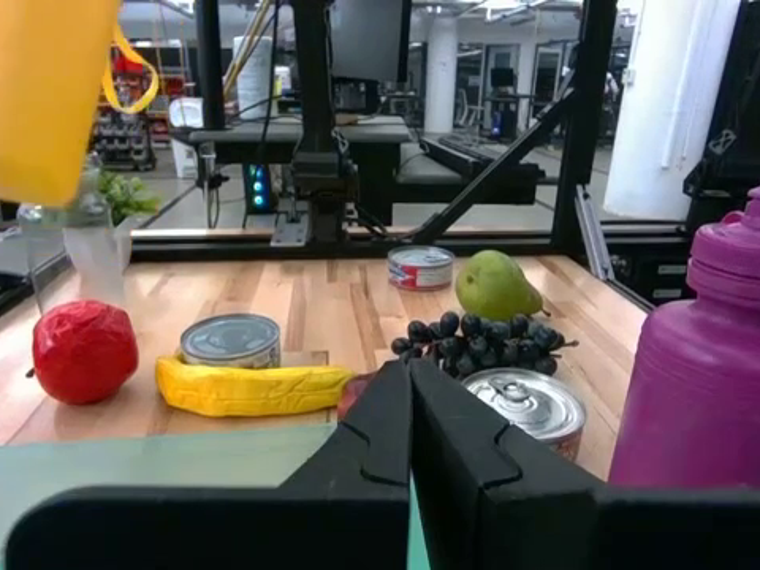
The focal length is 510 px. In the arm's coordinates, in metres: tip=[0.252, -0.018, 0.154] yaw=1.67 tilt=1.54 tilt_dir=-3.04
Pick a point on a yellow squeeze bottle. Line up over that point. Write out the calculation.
Yellow squeeze bottle: at (0, 84)
Spot straight below the gripper: below the image
Gap right in the image ≈ -0.162 m
Gap up in the image ≈ 0.134 m
Image right, in the arm's axes = (cos(yaw), sin(yaw)) = (cos(1.67), sin(1.67)) = (-0.099, 0.995)
Image up, in the arm's axes = (-sin(yaw), cos(yaw)) = (-0.995, -0.099)
Move = gap right × image right + gap up × image up = -0.162 × (-0.099, 0.995) + 0.134 × (-0.995, -0.099) = (-0.117, -0.174) m
New position = tip + move = (0.252, -0.018) + (-0.117, -0.174) = (0.135, -0.192) m
Length of the move = √((-0.117)² + (-0.174)²) = 0.210 m
Lined up before the move (within 0.02 m)? 0.210 ≥ 0.02, so no
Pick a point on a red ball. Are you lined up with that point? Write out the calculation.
Red ball: at (84, 339)
Spot straight below the gripper: below the image
Gap right in the image ≈ -0.218 m
Gap up in the image ≈ 0.245 m
Image right, in the arm's axes = (cos(yaw), sin(yaw)) = (cos(1.67), sin(1.67)) = (-0.099, 0.995)
Image up, in the arm's axes = (-sin(yaw), cos(yaw)) = (-0.995, -0.099)
Move = gap right × image right + gap up × image up = -0.218 × (-0.099, 0.995) + 0.245 × (-0.995, -0.099) = (-0.222, -0.241) m
New position = tip + move = (0.252, -0.018) + (-0.222, -0.241) = (0.030, -0.259) m
Length of the move = √((-0.222)² + (-0.241)²) = 0.328 m
Lined up (within 0.02 m)? 0.328 ≥ 0.02, so no
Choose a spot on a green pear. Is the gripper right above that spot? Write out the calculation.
Green pear: at (496, 293)
Spot straight below the gripper: below the image
Gap right in the image ≈ 0.125 m
Gap up in the image ≈ 0.393 m
Image right, in the arm's axes = (cos(yaw), sin(yaw)) = (cos(1.67), sin(1.67)) = (-0.099, 0.995)
Image up, in the arm's axes = (-sin(yaw), cos(yaw)) = (-0.995, -0.099)
Move = gap right × image right + gap up × image up = 0.125 × (-0.099, 0.995) + 0.393 × (-0.995, -0.099) = (-0.403, 0.085) m
New position = tip + move = (0.252, -0.018) + (-0.403, 0.085) = (-0.151, 0.067) m
Length of the move = √((-0.403)² + 0.085²) = 0.412 m
Lined up (within 0.02 m)? 0.412 ≥ 0.02, so no
